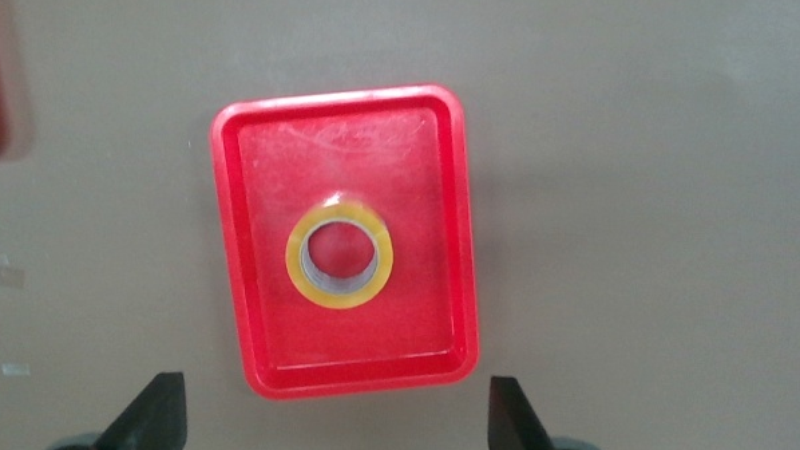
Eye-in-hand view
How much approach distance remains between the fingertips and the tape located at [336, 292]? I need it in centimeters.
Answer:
About 37.7 cm.
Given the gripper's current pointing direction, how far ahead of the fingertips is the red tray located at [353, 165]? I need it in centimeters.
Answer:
About 41.7 cm.
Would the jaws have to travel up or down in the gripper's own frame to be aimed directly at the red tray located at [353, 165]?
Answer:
Up.
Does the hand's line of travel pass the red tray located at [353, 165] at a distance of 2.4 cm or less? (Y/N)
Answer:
N.
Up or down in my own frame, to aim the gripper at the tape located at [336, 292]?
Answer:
Down.
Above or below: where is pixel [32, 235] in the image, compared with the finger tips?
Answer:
Above.
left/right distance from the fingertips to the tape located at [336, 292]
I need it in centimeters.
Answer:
Left 2.8 cm.
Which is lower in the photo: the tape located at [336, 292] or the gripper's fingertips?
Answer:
The gripper's fingertips.
